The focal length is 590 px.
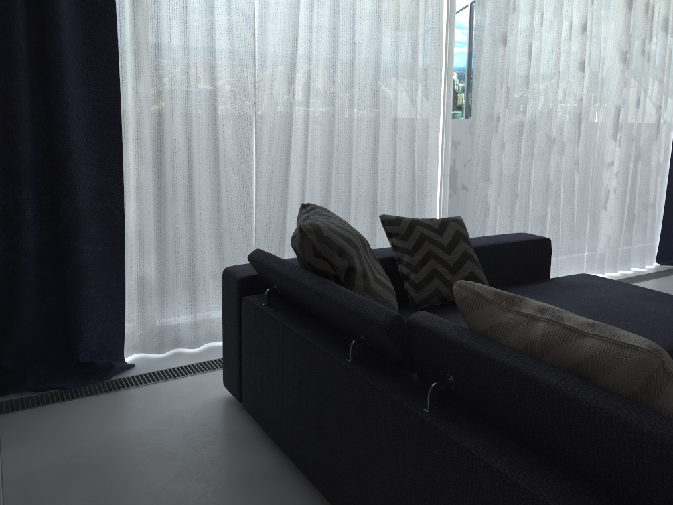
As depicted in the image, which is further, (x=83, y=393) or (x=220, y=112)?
(x=220, y=112)

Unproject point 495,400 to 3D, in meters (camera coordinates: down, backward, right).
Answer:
(0.28, -1.16, 0.31)

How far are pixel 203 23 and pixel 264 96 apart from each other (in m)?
0.41

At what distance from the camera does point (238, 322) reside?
2093 mm

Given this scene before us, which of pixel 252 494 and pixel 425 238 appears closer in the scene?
pixel 252 494

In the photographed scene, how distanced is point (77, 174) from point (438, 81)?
191 cm

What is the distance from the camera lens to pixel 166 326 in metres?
2.63

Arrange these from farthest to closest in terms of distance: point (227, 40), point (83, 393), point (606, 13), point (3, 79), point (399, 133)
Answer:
point (606, 13) > point (399, 133) > point (227, 40) > point (83, 393) > point (3, 79)

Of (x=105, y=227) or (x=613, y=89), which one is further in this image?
(x=613, y=89)

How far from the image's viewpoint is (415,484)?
4.17 feet

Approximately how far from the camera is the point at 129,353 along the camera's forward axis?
102 inches

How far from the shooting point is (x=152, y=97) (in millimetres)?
2374

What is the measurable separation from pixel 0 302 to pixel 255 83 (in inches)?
53.5

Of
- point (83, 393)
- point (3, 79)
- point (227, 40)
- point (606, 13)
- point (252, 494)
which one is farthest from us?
point (606, 13)

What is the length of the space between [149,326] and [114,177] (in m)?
0.69

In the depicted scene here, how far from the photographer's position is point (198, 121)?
8.36 ft

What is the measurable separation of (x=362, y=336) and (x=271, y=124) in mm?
1517

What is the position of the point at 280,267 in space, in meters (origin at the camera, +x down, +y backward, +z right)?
(0.04, -1.83, -0.17)

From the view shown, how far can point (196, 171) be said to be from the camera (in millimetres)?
2580

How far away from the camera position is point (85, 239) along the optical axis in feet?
7.57

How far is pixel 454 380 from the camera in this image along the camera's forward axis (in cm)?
126

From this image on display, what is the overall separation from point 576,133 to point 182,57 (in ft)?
8.30

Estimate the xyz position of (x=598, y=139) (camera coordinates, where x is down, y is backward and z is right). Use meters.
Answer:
(-0.76, -3.92, 1.78)
